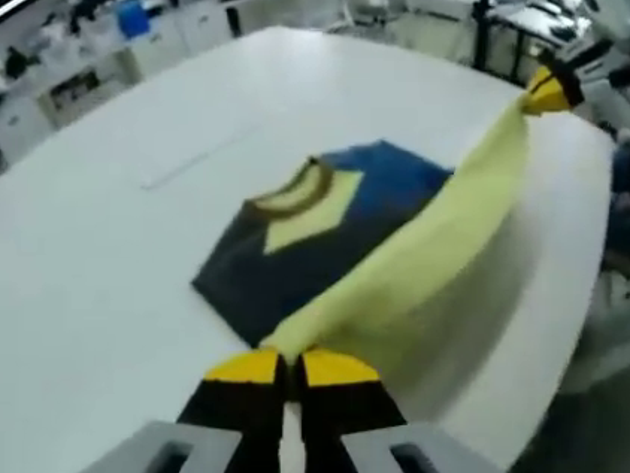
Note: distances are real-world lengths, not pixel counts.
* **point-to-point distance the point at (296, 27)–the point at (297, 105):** 2.071 m
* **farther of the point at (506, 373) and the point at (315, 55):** The point at (315, 55)
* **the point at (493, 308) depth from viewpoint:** 0.273 m
